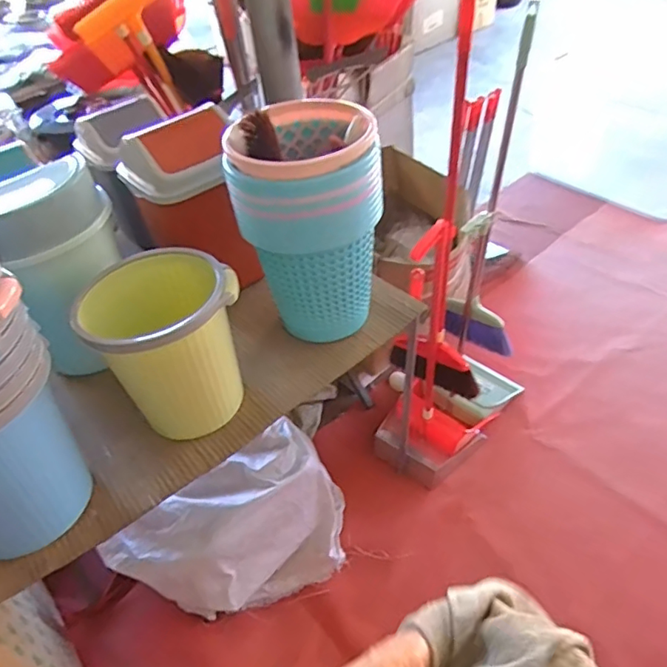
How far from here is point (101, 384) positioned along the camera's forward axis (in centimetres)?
112.1

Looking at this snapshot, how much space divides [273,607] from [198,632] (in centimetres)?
20.2

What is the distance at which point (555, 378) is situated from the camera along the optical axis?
178.0 cm

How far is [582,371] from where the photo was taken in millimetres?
1788

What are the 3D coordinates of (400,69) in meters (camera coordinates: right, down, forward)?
(0.229, -0.901, 1.880)

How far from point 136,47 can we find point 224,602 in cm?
145.1

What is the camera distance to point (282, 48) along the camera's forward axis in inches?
55.25

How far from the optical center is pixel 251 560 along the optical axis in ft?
4.325

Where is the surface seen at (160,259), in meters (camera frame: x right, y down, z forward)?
(-0.290, -0.124, 0.920)

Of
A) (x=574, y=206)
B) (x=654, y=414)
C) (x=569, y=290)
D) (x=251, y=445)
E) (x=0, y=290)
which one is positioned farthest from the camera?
(x=574, y=206)

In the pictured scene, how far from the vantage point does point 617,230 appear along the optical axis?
231.1 cm

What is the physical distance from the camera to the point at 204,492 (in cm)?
132.3

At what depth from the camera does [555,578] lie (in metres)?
1.412

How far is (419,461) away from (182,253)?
0.960 meters

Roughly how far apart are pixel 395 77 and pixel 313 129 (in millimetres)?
1011

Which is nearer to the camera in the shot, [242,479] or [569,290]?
[242,479]

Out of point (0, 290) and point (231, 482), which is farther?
point (231, 482)

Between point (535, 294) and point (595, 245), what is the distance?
467 mm

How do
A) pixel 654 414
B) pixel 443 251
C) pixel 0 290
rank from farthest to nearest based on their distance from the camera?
1. pixel 654 414
2. pixel 443 251
3. pixel 0 290

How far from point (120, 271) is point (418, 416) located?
100.5 cm

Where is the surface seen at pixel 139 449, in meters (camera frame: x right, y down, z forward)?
(-0.344, 0.207, 0.976)

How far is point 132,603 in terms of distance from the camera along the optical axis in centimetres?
141.8
